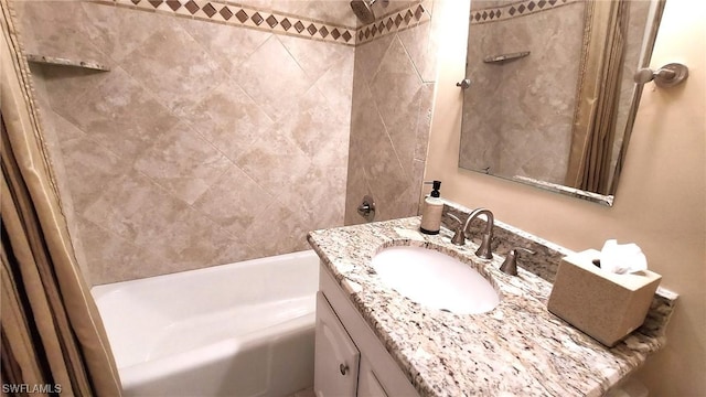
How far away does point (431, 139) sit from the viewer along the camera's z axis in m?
1.20

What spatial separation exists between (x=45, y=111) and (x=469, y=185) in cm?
160

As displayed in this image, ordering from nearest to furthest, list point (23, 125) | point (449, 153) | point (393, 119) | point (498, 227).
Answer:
point (23, 125), point (498, 227), point (449, 153), point (393, 119)

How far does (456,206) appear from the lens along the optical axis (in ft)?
3.51

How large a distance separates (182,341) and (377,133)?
4.59ft

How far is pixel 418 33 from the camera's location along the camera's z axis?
1204 millimetres

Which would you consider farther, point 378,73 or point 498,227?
point 378,73

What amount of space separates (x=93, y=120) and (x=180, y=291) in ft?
2.88

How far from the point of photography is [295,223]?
5.84ft

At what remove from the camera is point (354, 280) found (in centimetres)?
70

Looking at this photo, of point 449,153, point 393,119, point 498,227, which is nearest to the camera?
point 498,227

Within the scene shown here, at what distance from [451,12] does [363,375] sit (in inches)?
46.2

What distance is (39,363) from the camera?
66cm

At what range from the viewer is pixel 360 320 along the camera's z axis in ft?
2.32

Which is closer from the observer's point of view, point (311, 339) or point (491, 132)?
point (491, 132)

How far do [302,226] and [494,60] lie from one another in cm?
130

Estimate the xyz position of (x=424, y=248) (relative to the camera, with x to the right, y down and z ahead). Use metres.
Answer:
(0.23, 0.16, 0.97)

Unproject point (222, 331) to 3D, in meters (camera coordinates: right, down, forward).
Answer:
(-0.67, 0.68, 1.55)

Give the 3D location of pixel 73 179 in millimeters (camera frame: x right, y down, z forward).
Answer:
(-1180, -81, 1267)

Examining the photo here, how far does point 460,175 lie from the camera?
1078 millimetres

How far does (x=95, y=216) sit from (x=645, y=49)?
193cm

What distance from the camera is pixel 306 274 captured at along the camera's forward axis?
1.83 m

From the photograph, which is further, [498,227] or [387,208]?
[387,208]
